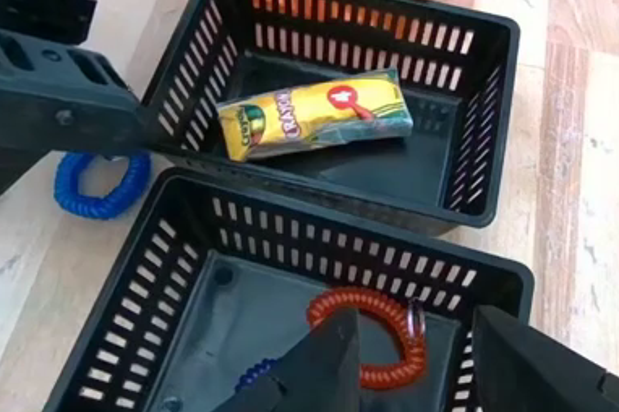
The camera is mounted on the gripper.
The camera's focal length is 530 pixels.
Q1. Does reaching the black basket at (281, 30) mean moving the hand left or right?
A1. left

Q2. What is the lateral distance, with direction, from the gripper tips to the yellow packet at (337, 112)? Report lengths in centimeters. Count left as positive.
A2. +2.4

Q3. Which way and how far, horizontally and vertically, to line the fingers up with the orange coil? Report lengths in centimeters. Count left and up as positive.
A3. +0.2, -8.3

Q4. tell me up or down in the wrist image to point at the black basket at (281, 30)
A4. up

Q5. Along the direction of approach, how far does the black basket at (281, 30) lie ahead of the tips? Report lengths in centimeters.
A5. 20.5

